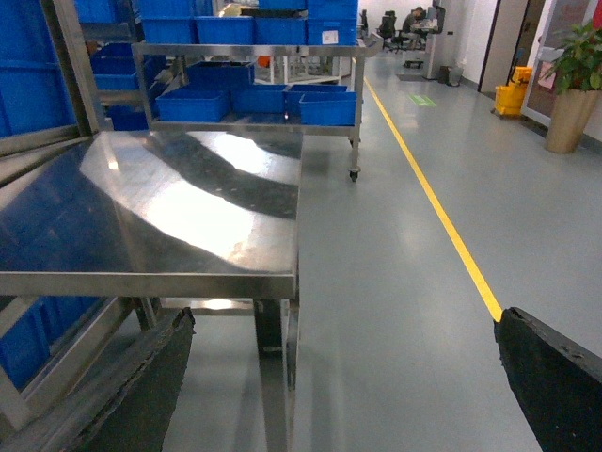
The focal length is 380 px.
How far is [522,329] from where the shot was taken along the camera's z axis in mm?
90

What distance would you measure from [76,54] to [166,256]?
711 mm

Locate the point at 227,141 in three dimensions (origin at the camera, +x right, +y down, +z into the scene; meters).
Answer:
(-0.197, -0.231, 0.935)

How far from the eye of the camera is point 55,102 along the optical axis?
0.939 meters

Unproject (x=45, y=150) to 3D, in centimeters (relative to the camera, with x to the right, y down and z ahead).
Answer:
(-57.1, -18.6, 82.2)

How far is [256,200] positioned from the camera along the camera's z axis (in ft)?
2.116

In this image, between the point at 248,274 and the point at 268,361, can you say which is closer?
the point at 248,274

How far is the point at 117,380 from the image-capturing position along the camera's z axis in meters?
0.070

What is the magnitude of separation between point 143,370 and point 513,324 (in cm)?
8.6

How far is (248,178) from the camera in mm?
727

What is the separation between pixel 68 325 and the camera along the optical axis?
3.482 feet

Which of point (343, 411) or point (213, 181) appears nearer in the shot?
point (213, 181)

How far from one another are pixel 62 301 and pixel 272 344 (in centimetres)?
80.0

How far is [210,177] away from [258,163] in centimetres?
11.7

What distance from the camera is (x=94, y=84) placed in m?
0.962

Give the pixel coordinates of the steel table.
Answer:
(161, 216)

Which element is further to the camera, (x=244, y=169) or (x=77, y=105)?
(x=77, y=105)

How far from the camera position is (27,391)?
852 mm
